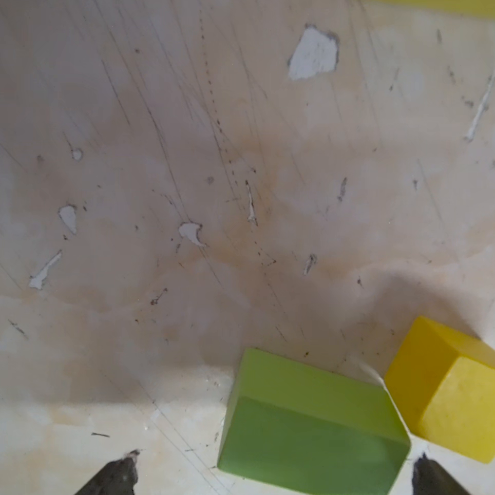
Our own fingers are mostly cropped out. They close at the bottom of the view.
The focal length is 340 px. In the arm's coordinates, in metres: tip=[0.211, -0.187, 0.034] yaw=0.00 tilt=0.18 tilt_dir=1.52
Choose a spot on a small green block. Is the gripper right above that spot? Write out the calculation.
Small green block: at (308, 429)
Going straight down, the gripper lands at: (266, 476)
Error right in the picture ≈ 0.011 m
Error up in the picture ≈ 0.015 m
Picture right, in the arm's axes = (cos(yaw), sin(yaw)) = (cos(0.00), sin(0.00)) = (1.000, 0.000)
Picture up, in the arm's axes = (-sin(yaw), cos(yaw)) = (0.000, 1.000)
Move = error right × picture right + error up × picture up = 0.011 × (1.000, 0.000) + 0.015 × (0.000, 1.000) = (0.011, 0.015) m
New position = tip + move = (0.211, -0.187) + (0.011, 0.015) = (0.222, -0.172) m
Length of the move = √(0.011² + 0.015²) = 0.019 m
Lined up (within 0.02 m)? 0.019 < 0.02, so yes
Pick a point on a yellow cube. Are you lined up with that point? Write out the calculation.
Yellow cube: at (458, 391)
Going straight down, the gripper lands at: (266, 476)
Error right in the picture ≈ 0.049 m
Error up in the picture ≈ 0.026 m
Picture right, in the arm's axes = (cos(yaw), sin(yaw)) = (cos(0.00), sin(0.00)) = (1.000, 0.000)
Picture up, in the arm's axes = (-sin(yaw), cos(yaw)) = (0.000, 1.000)
Move = error right × picture right + error up × picture up = 0.049 × (1.000, 0.000) + 0.026 × (0.000, 1.000) = (0.049, 0.026) m
New position = tip + move = (0.211, -0.187) + (0.049, 0.026) = (0.260, -0.161) m
Length of the move = √(0.049² + 0.026²) = 0.055 m
Lined up (within 0.02 m)? 0.055 ≥ 0.02, so no
